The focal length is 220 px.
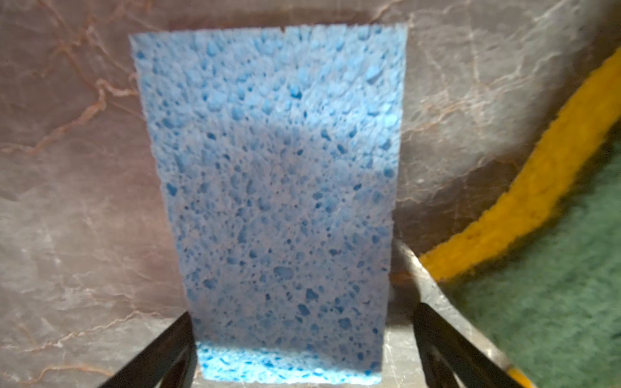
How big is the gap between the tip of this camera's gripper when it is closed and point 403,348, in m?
0.05

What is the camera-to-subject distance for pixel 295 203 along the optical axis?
71 mm

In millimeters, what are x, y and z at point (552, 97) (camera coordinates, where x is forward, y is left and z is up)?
(72, -80, 29)

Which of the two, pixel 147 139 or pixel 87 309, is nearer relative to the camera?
pixel 147 139

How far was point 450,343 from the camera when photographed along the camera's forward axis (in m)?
0.07

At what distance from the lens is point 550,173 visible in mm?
68

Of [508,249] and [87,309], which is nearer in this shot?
[508,249]

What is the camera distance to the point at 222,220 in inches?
2.89

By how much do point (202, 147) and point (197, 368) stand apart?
4.21 inches

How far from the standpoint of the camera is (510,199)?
7.7 centimetres

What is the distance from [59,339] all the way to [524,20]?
0.747ft

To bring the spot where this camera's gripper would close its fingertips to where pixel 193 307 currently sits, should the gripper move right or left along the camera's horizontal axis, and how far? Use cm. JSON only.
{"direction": "left", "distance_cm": 4.3}

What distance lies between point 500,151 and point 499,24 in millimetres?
37

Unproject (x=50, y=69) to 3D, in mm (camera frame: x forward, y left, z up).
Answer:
(76, 89, 40)

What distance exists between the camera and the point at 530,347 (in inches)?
2.83

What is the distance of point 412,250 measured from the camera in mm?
88

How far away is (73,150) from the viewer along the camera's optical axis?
0.08 m

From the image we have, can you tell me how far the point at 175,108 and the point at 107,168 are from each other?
1.79 inches

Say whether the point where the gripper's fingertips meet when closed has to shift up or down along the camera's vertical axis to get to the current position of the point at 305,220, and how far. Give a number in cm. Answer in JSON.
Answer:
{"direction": "up", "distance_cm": 4.2}

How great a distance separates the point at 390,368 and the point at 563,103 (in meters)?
0.12

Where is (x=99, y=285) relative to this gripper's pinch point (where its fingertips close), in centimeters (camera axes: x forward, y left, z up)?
(0.5, 9.4, 1.1)

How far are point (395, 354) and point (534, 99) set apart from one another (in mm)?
110

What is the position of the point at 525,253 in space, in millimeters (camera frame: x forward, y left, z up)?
(63, -62, -16)

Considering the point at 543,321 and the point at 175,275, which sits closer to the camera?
the point at 543,321

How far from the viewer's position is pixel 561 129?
69 mm
